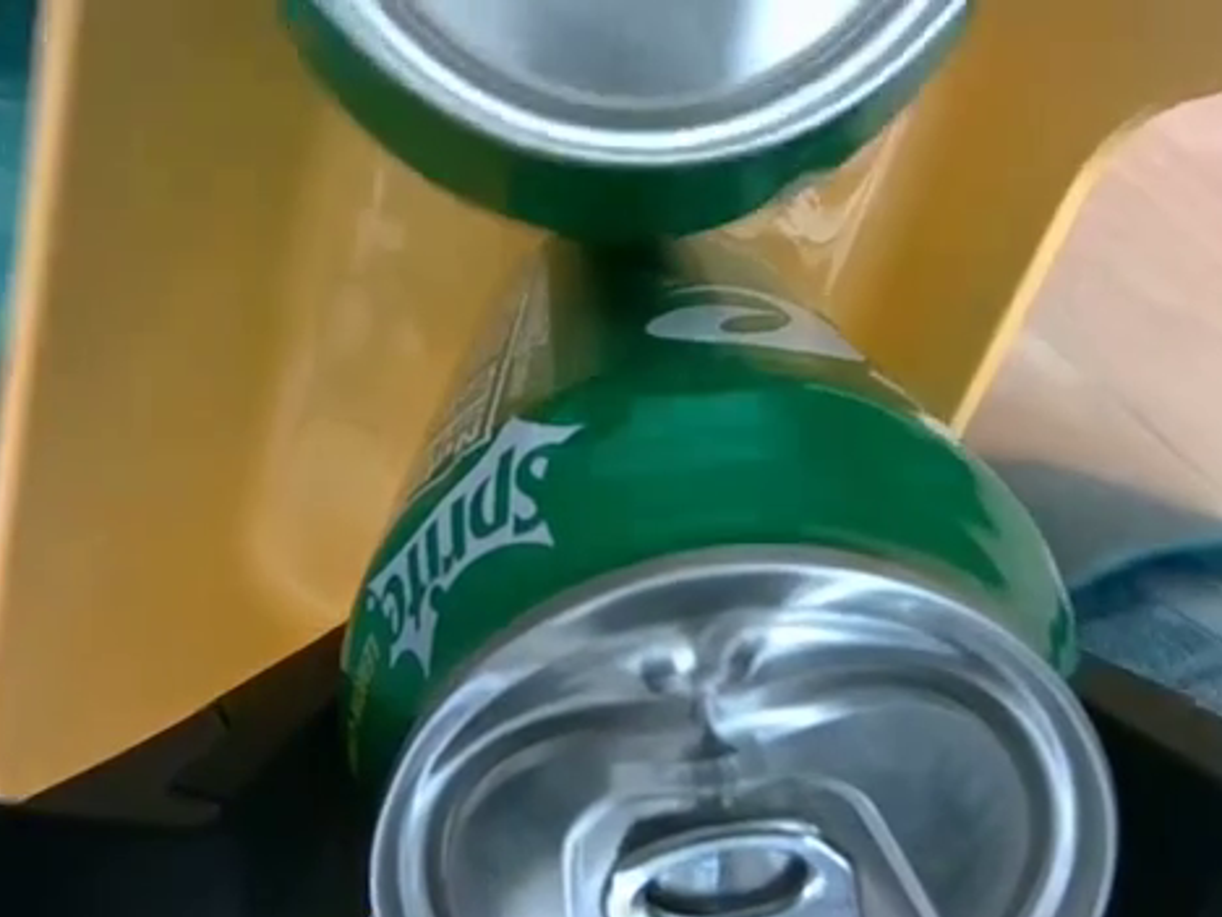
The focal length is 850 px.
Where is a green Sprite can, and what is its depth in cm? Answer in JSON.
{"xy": [721, 730], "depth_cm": 5.9}
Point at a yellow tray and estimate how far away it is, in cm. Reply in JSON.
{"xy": [262, 283], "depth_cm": 15.6}
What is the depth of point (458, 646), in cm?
6.3
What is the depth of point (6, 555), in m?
0.11
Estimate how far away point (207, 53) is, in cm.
11.0
